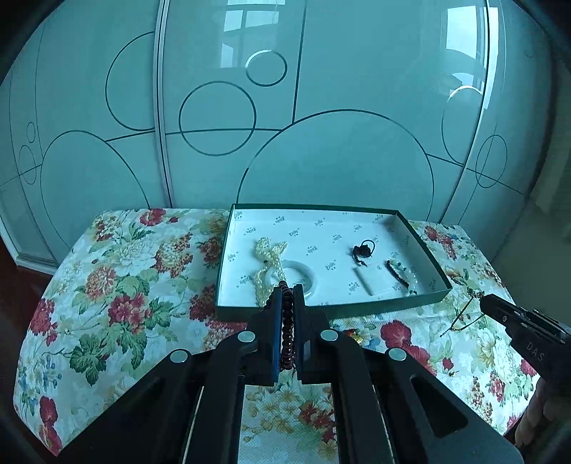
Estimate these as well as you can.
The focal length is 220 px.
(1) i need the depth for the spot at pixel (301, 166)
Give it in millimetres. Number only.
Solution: 418
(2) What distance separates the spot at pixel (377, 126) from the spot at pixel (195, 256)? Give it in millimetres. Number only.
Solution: 410
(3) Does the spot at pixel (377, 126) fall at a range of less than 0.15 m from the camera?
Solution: no
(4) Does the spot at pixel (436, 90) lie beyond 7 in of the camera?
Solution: yes
